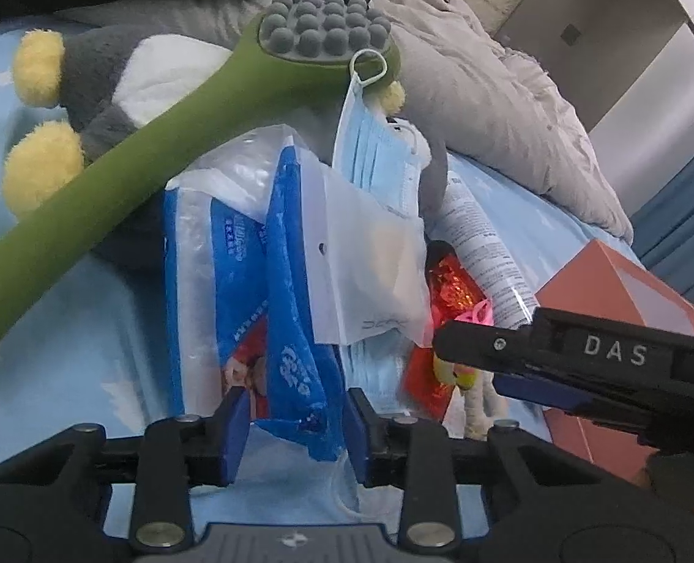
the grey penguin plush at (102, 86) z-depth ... 9 inches
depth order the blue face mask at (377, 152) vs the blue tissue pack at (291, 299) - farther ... the blue face mask
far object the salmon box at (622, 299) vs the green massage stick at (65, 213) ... the salmon box
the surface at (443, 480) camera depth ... 3 inches
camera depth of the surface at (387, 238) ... 9 inches
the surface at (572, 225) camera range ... 28 inches
